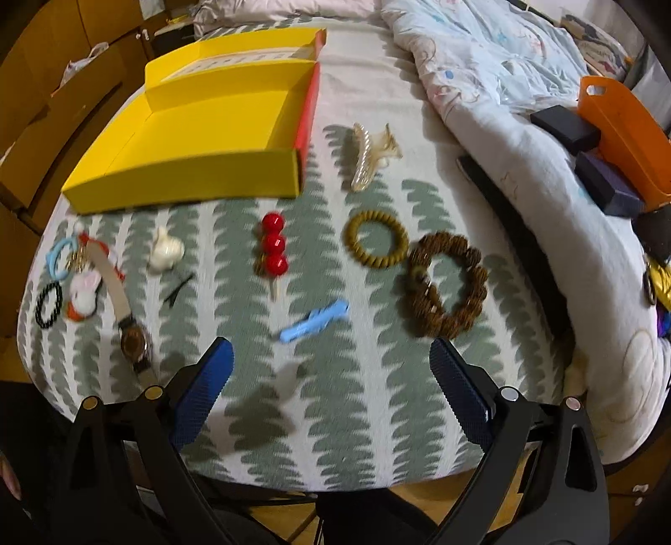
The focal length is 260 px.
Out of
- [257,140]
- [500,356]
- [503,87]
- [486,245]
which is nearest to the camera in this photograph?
[500,356]

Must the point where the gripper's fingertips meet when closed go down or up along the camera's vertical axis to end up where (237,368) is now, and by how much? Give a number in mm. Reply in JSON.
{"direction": "down", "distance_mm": 41}

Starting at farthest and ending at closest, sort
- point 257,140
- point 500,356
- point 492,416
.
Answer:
point 257,140
point 500,356
point 492,416

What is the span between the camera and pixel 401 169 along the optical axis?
271 mm

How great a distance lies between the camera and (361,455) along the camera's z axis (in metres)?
0.168

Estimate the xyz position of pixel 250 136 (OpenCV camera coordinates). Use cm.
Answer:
(-9.9, -16.2, 27.5)

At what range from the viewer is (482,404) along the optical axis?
0.064m

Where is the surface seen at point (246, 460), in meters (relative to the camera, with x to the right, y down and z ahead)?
(-0.069, 0.156, 0.162)

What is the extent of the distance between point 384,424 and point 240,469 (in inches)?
5.04

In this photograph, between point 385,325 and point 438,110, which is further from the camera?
point 438,110

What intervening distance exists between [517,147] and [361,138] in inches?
7.00

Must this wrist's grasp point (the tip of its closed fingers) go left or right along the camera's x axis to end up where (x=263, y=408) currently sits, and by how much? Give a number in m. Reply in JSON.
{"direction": "left", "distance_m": 0.053}

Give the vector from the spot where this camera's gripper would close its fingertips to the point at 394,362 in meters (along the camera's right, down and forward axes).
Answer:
(0.047, 0.035, 0.058)

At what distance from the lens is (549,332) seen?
0.206 metres

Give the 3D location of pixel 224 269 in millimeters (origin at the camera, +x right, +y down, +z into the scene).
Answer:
(-94, 0, 215)

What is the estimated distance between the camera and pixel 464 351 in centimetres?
18.9

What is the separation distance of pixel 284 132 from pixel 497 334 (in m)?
0.317

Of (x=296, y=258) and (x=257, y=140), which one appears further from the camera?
(x=257, y=140)

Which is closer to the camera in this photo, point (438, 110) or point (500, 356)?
point (500, 356)

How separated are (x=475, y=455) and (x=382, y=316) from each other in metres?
0.171

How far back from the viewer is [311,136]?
279mm

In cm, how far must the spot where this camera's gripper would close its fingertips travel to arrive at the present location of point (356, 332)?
7.2

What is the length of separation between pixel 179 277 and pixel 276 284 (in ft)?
0.318

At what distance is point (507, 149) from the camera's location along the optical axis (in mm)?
217

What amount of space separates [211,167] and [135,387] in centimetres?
21.1

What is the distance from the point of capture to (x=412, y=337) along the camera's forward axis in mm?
195

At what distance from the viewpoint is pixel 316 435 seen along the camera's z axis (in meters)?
0.169
